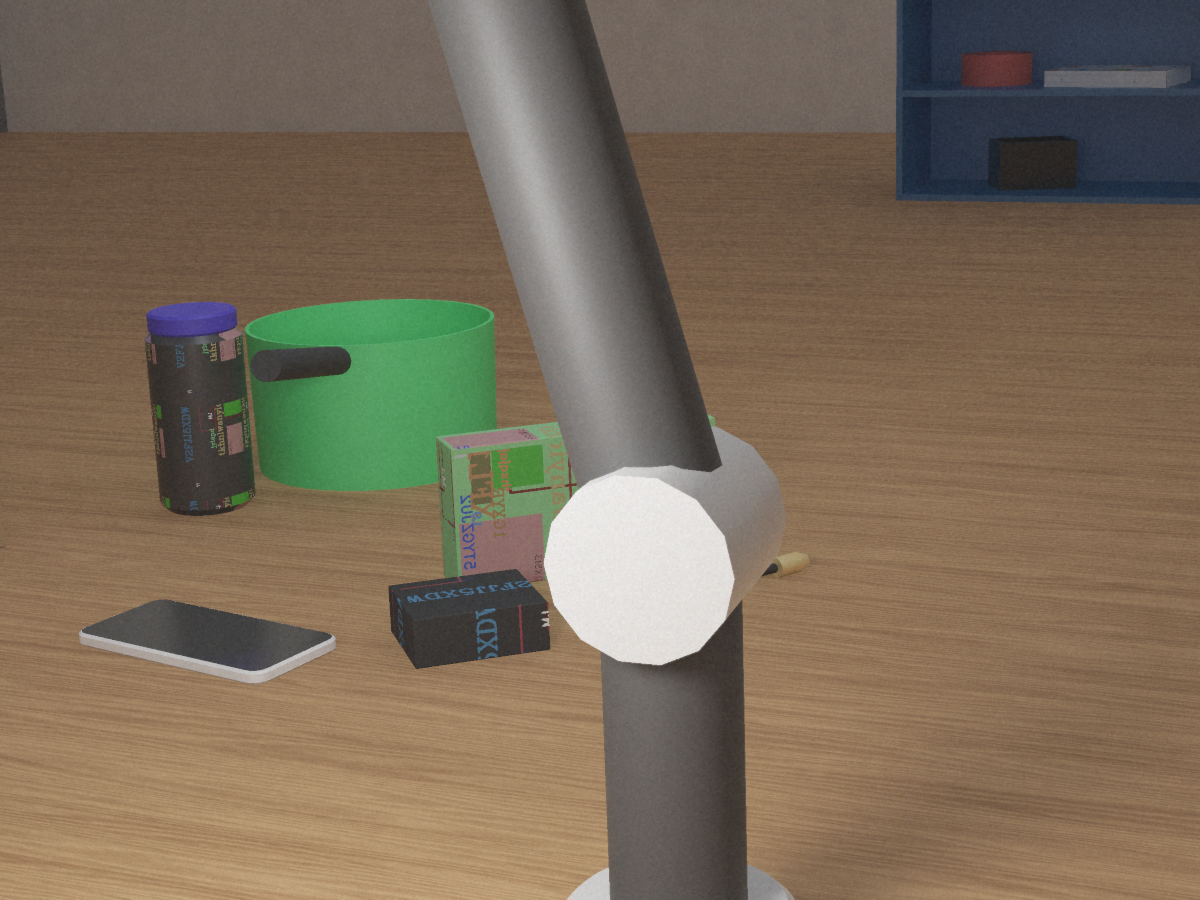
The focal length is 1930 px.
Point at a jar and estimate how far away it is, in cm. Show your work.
Position in the image: (199, 408)
Endpoints: (190, 303), (210, 514)
Span in pixels = sqrt((210 - 190)^2 + (514 - 303)^2) = 212 px
Actual span: about 15.7 cm
Depth = focal length * actual span / span in pixels = 1930 * 15.7 / 212 = 142.9 cm
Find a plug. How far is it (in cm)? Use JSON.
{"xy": [787, 564], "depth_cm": 124.7}
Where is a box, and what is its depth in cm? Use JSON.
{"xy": [468, 618], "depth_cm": 111.6}
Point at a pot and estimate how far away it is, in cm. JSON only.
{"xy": [368, 390], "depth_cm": 147.1}
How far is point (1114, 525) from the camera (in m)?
1.336
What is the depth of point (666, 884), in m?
0.726
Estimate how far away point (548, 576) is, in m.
0.696
